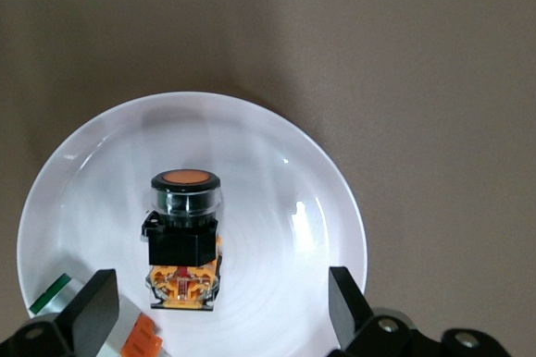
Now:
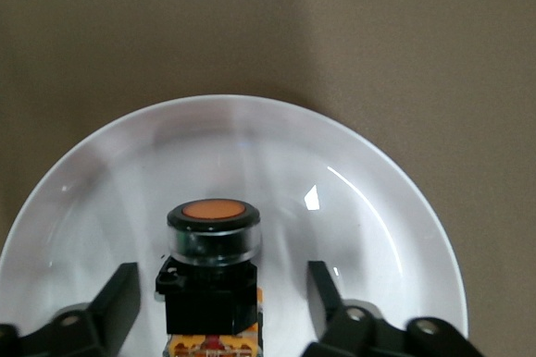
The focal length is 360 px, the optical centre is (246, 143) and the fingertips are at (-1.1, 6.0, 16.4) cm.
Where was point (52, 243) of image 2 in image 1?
[62, 197]
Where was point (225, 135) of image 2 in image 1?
[198, 121]
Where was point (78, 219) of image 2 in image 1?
[83, 179]
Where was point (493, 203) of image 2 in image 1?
[400, 180]
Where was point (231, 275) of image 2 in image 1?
[197, 224]
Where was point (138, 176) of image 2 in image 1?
[129, 149]
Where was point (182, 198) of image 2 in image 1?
[163, 166]
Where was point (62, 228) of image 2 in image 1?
[70, 186]
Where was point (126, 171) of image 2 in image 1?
[120, 145]
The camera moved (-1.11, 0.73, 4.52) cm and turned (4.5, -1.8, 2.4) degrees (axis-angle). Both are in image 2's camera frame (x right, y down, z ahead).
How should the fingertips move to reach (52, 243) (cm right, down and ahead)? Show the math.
Match in image 1: (62, 197)
Lens distortion: small
With the camera's turn undone = (62, 197) rotated by (-4.5, 1.8, -2.4) degrees = (76, 233)
Shift in x = 76 - 52 = 24 px
Pixels from centre = 76 - 246 = -170 px
Depth = (focal length × move right - pixels from centre × move ahead) / shift = (360 × (-1.11) - (-170) × 4.52) / 24 = (-399.6 - (-768.4)) / 24 = 368.8 / 24 = 15.4 cm
Right of the camera ≈ -8.5 cm
Down from the camera ≈ 4.3 cm
From the fingertips = (right, down, depth) - fingertips = (-8.5, 4.3, 15.4) - (-1.1, 6.0, 16.4) = (-7.4, -1.7, -1.0) cm
If I closed now, would that point be between the fingertips? no
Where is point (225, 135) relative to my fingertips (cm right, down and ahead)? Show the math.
Match in image 1: (198, 121)
Lens distortion: small
With the camera's turn undone = (198, 121) rotated by (-4.5, 1.8, -2.4) degrees = (209, 151)
Shift in x = 209 - 225 = -16 px
Pixels from centre = 209 - 246 = -37 px
Depth = (focal length × move right - pixels from centre × move ahead) / shift = (360 × (-1.11) - (-37) × 4.52) / (-16) = (-399.6 - (-167.24)) / (-16) = -232.36 / (-16) = 14.5 cm
Right of the camera = (x - centre x) × depth / focal length = (225 - 246) × 14.5 / 360 = -0.8 cm
Down from the camera = (y - centre y) × depth / focal length = (135 - 143) × 14.5 / 360 = -0.3 cm
From the fingertips = (right, down, depth) - fingertips = (-0.8, -0.3, 14.5) - (-1.1, 6.0, 16.4) = (0.3, -6.3, -1.9) cm
If I closed now, would that point be between the fingertips? no
